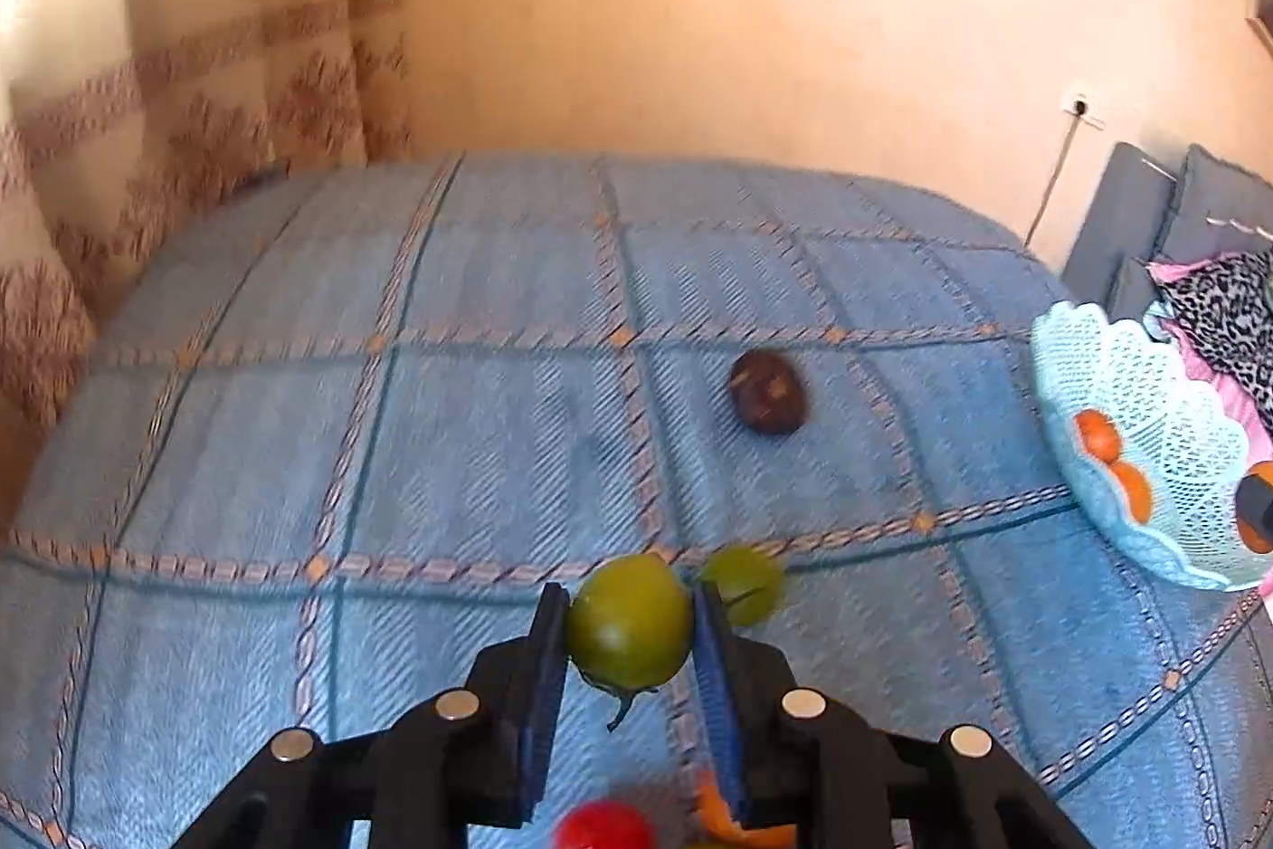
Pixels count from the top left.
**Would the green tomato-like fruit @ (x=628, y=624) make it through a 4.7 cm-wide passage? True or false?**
true

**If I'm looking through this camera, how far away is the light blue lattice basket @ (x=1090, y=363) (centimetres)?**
28.4 cm

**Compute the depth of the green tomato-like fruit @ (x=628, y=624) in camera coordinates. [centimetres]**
10.9 cm

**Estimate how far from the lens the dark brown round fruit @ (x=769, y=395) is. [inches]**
9.7 in

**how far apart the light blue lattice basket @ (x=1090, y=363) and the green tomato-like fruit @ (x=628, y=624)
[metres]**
0.377 m

